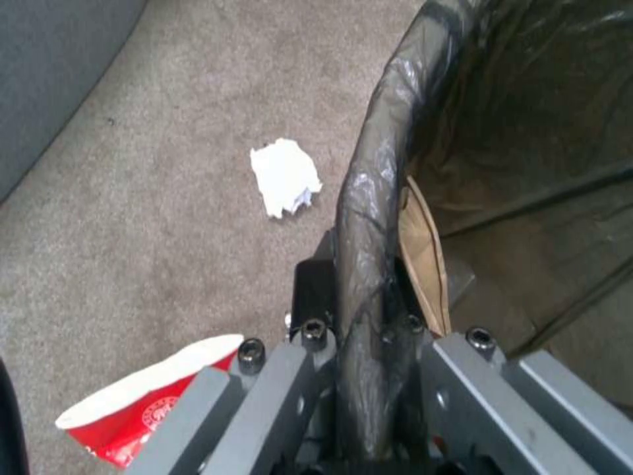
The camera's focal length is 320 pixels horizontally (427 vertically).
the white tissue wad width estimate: 9.0 centimeters
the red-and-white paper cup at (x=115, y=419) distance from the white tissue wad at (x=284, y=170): 31.9 centimeters
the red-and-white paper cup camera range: 30.6 centimeters
